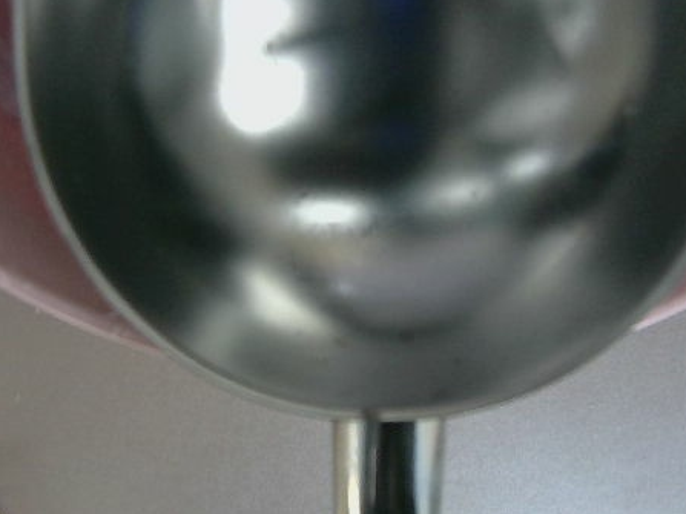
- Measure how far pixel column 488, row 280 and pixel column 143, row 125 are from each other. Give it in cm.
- 5.6 centimetres
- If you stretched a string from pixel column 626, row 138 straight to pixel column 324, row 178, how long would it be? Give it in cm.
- 4.5 centimetres
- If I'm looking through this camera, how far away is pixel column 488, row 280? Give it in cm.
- 10.7 centimetres
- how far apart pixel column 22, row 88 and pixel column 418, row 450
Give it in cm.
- 7.9 centimetres
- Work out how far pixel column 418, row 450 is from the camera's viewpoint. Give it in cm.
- 11.1 centimetres
